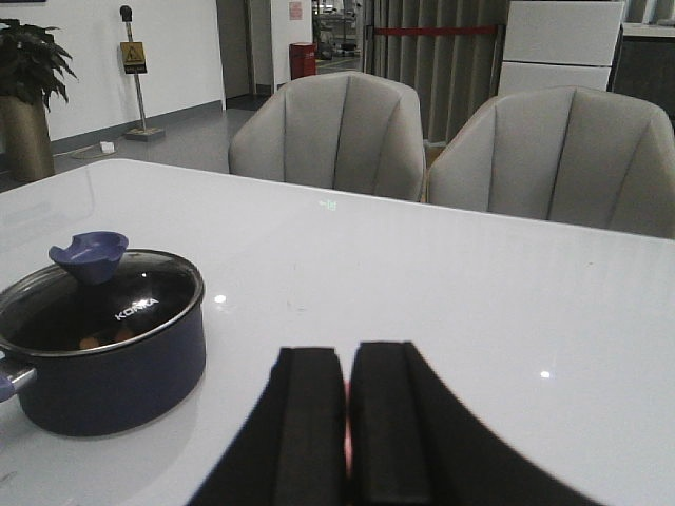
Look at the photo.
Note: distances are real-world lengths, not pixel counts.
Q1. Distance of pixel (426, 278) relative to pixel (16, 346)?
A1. Looks like 44.6cm.

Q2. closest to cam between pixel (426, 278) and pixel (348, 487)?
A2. Pixel (348, 487), by the look of it.

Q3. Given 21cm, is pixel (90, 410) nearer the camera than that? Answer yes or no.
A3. no

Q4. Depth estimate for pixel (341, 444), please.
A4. Close to 8.2cm.

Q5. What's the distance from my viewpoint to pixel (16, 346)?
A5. About 38.2cm.

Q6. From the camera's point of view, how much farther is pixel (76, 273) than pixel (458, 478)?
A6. Depth difference is 34.5cm.

